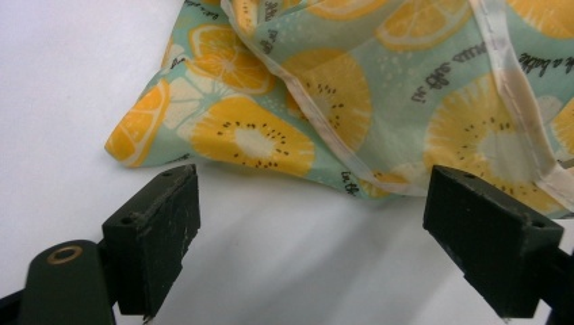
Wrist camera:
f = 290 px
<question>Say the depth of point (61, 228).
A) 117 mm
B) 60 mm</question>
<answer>A</answer>
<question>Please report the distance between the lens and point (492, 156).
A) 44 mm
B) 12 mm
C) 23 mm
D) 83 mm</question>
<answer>D</answer>
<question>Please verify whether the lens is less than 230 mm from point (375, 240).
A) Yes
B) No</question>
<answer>A</answer>
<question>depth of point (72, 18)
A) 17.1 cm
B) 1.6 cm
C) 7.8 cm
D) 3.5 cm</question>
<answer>A</answer>
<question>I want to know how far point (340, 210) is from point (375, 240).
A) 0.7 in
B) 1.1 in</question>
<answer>A</answer>
